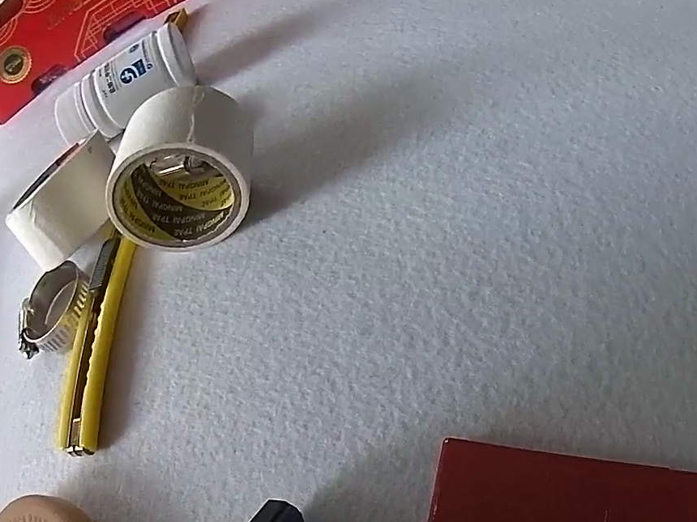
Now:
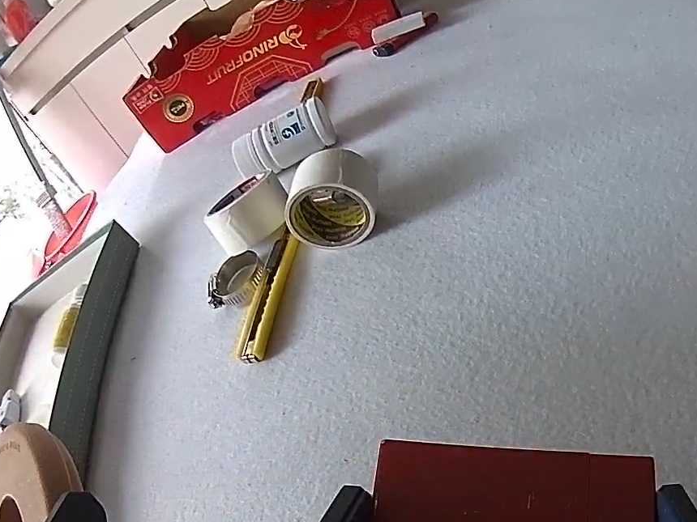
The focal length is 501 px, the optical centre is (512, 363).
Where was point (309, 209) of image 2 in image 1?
[147, 186]
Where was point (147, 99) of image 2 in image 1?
out of view
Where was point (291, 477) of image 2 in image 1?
out of view
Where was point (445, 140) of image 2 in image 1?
[354, 73]
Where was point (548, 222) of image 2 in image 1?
[538, 201]
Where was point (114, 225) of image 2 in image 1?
out of view
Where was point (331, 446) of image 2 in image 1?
out of view
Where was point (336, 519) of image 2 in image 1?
on the gripper
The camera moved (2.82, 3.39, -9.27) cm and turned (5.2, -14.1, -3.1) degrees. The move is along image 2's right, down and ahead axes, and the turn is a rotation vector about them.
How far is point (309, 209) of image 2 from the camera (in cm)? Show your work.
In image 1: (147, 186)
Lens distortion: too large to triangulate
Estimated depth ≈ 25.3 cm
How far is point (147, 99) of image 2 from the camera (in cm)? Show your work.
In image 1: out of view, so can't triangulate
Estimated depth ≈ 34.4 cm
